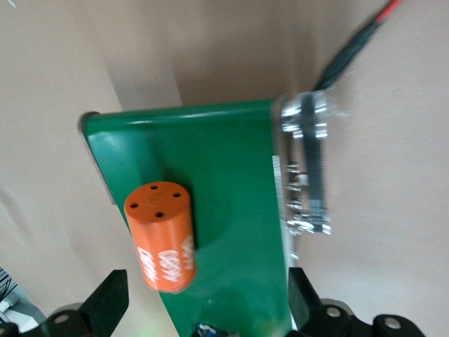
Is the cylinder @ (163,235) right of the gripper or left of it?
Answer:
left
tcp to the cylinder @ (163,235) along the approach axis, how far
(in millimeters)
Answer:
19
